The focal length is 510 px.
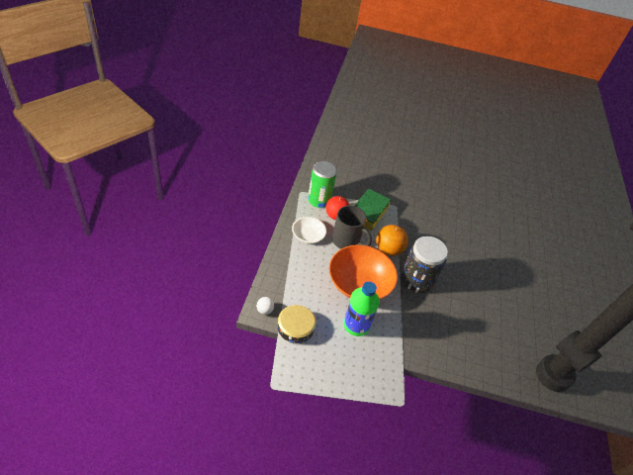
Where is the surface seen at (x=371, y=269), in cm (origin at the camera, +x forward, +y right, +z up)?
(128.6, 14.0, -8.2)

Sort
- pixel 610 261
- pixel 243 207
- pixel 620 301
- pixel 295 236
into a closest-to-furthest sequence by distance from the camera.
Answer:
1. pixel 620 301
2. pixel 295 236
3. pixel 610 261
4. pixel 243 207

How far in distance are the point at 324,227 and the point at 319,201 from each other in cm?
8.9

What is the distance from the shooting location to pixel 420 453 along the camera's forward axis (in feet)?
6.020

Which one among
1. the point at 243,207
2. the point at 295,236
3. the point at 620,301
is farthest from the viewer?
the point at 243,207

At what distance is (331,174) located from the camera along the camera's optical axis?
1.338 m

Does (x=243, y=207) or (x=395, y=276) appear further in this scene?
(x=243, y=207)

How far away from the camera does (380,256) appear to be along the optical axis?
1.277 meters

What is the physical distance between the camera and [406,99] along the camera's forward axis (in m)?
1.852

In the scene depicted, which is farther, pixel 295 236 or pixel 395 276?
pixel 295 236

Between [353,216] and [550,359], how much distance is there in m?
0.578

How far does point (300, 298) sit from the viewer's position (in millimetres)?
1213

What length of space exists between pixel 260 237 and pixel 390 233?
1.216 metres

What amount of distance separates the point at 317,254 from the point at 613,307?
2.185ft

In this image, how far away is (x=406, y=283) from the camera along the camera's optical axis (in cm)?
126.1

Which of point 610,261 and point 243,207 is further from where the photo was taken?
point 243,207

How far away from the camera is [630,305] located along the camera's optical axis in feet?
3.065

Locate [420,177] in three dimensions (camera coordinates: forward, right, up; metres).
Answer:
(1.568, 0.324, 0.186)

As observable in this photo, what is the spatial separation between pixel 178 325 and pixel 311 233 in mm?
965

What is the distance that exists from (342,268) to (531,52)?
1464 millimetres

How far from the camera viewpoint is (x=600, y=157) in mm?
1761

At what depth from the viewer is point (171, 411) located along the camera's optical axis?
1824mm

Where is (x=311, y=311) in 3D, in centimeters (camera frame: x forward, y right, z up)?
(115.4, -1.2, -16.8)
